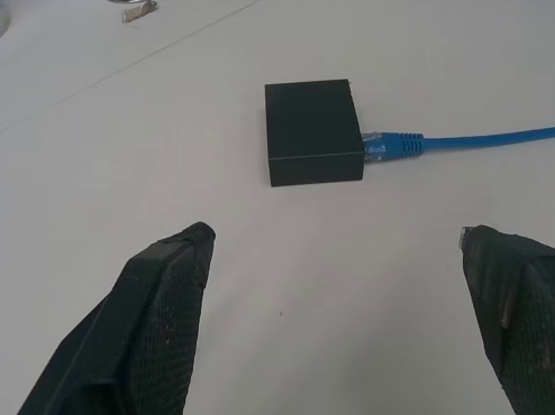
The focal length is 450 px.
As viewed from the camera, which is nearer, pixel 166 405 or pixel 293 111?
pixel 166 405

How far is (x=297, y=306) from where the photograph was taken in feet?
0.590

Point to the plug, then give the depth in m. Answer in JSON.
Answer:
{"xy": [393, 145], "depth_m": 0.218}

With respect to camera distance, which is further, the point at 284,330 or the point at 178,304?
the point at 284,330

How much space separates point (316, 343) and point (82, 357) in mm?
118

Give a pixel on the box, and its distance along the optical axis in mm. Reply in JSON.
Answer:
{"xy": [314, 132], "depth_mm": 215}

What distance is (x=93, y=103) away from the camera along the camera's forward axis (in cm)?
28.2

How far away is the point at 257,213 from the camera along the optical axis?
21.5cm

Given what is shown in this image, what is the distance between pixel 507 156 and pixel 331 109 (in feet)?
0.307

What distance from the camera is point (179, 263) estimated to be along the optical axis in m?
0.081

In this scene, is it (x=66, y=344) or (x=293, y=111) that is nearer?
(x=66, y=344)

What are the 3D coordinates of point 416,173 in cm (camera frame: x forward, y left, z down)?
(22.0, -7.0, -1.7)

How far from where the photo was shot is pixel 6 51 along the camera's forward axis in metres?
0.327

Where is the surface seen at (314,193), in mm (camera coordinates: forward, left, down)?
(220, -18, -7)

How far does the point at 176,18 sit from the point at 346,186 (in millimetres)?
213

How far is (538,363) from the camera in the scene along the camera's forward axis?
0.222 ft

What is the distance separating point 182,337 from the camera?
0.081 metres

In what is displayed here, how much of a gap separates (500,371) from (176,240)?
68 millimetres

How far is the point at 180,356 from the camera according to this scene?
0.259ft
